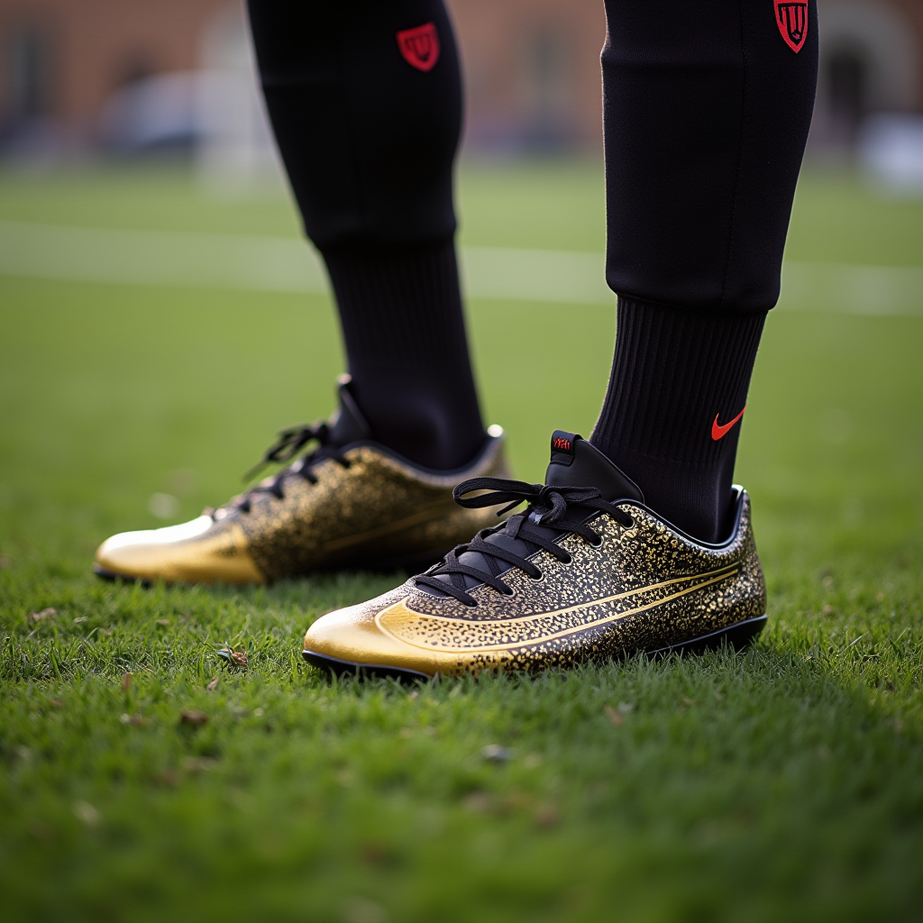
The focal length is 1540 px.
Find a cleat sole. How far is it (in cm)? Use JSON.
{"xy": [693, 645], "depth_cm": 93.5}
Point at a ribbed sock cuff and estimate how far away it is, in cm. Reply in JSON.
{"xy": [680, 406], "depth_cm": 91.1}
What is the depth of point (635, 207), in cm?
88.5
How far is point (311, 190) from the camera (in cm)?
108.2
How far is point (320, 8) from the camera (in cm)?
103.2
